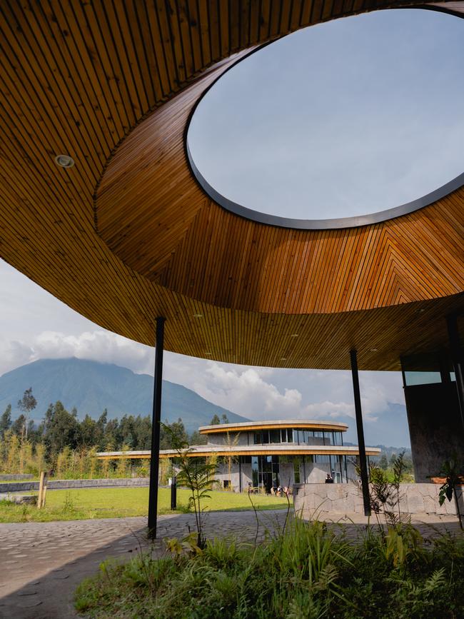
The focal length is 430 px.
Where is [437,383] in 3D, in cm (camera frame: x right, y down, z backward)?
(619, 223, -1286)

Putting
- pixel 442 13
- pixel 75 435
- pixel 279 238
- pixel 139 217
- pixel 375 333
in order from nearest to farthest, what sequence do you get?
pixel 442 13, pixel 139 217, pixel 279 238, pixel 375 333, pixel 75 435

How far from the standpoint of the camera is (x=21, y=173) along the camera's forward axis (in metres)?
5.08

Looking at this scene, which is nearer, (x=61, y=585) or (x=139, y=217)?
(x=61, y=585)

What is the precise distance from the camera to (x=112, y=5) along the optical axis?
3279mm

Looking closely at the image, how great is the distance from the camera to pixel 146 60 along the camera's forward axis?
12.1ft

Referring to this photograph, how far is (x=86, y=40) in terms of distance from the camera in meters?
3.54

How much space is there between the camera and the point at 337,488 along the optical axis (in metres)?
11.2

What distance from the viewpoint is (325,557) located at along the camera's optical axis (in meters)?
3.99

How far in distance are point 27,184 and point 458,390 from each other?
350 inches

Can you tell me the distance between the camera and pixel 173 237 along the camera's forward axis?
774 cm

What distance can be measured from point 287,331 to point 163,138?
549 cm

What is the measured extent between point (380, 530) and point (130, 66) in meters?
5.42

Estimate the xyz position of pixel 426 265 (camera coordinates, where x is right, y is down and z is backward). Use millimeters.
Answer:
(3632, -813, -7984)

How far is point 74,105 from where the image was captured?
411 centimetres

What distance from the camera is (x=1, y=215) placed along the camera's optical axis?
5863 millimetres

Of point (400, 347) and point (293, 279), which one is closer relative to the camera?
point (293, 279)

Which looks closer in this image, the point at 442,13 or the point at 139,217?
the point at 442,13

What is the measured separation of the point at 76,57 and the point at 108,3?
1.93ft

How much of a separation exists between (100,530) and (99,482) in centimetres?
2062

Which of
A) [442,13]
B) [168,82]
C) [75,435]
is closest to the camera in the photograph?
[168,82]

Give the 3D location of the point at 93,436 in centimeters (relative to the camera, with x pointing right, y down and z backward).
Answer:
(-1596, 1461, -4916)

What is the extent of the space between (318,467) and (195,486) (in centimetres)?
2471
